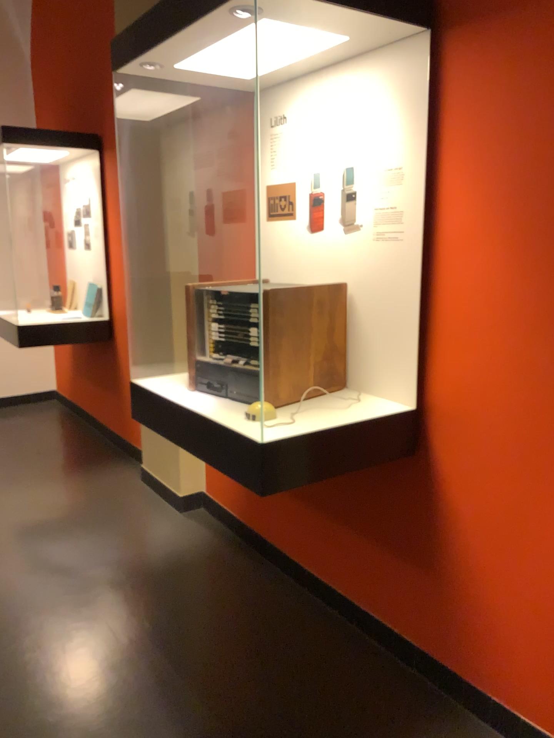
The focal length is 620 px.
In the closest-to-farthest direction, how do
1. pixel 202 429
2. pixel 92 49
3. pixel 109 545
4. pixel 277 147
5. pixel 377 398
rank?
pixel 202 429 → pixel 377 398 → pixel 277 147 → pixel 109 545 → pixel 92 49

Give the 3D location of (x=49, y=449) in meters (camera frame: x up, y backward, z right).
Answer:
(-0.61, -4.25, -1.56)

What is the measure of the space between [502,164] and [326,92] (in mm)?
778

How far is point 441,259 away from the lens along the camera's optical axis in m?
1.81

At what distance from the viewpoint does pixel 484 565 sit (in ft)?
5.89

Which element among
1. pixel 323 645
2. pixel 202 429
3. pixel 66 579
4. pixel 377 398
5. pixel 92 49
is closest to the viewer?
pixel 202 429

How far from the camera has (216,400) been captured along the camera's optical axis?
201cm

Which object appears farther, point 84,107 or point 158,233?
point 84,107

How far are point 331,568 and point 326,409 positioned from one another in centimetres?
85

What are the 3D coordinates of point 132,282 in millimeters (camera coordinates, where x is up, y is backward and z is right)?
(428, -3375, -781)

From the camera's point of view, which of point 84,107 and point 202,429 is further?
point 84,107

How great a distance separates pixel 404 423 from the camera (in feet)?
6.29

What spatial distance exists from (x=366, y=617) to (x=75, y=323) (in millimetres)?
2756

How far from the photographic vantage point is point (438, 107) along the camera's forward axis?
1.75 m

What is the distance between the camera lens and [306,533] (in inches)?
100

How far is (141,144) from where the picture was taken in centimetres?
318

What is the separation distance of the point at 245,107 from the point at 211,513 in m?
1.99

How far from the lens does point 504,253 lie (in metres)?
1.62

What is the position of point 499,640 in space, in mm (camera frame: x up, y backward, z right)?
(-807, -1785, 645)

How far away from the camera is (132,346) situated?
350 centimetres

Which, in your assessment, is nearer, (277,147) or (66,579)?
(277,147)

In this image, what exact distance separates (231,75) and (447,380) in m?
1.27

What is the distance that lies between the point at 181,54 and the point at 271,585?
6.64 ft
